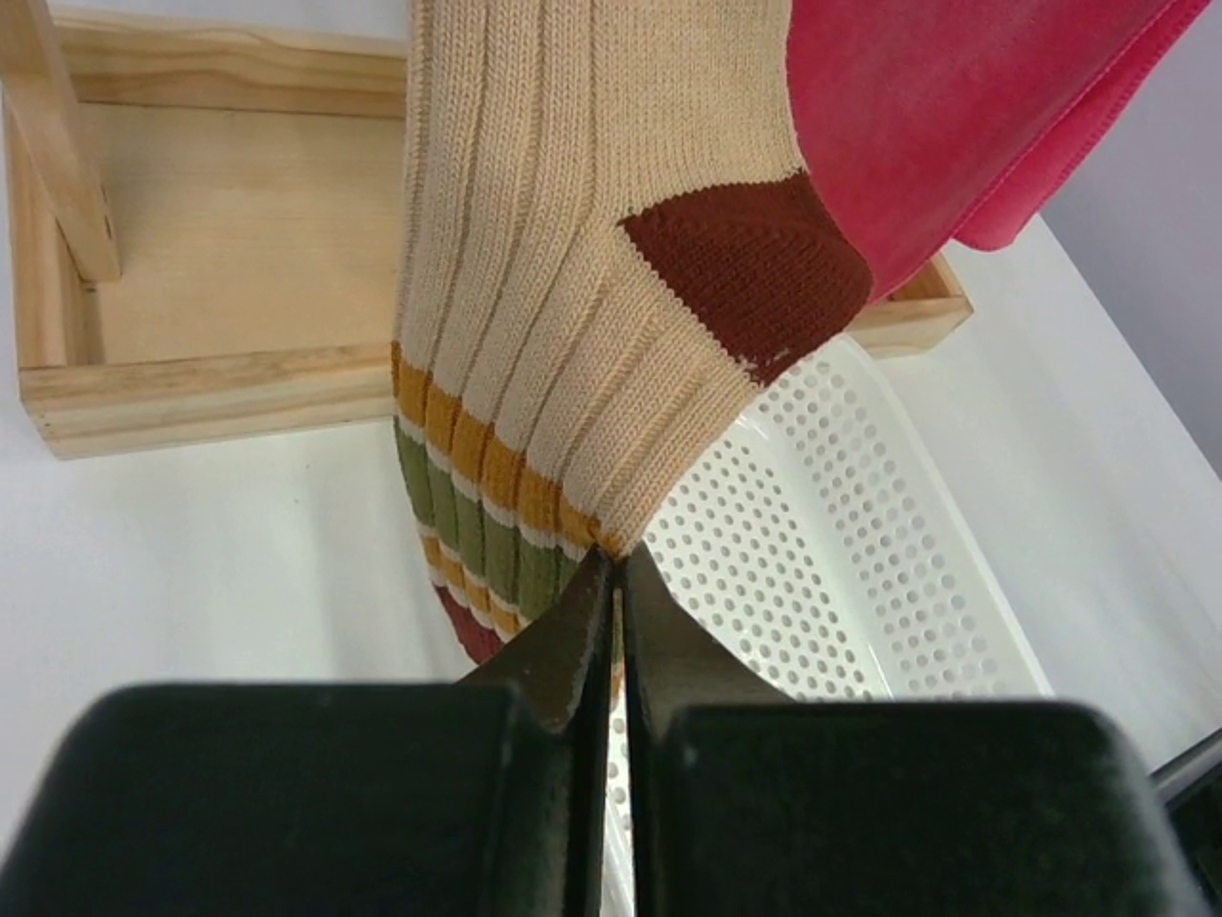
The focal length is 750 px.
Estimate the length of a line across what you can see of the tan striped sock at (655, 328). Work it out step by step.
Real size: about 8.8 cm
Endpoints: (398, 328), (839, 328)
Apparent size = 839 - 398 = 441 px
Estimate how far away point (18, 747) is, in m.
0.282
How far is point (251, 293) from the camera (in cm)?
39.8
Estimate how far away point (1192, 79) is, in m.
0.680
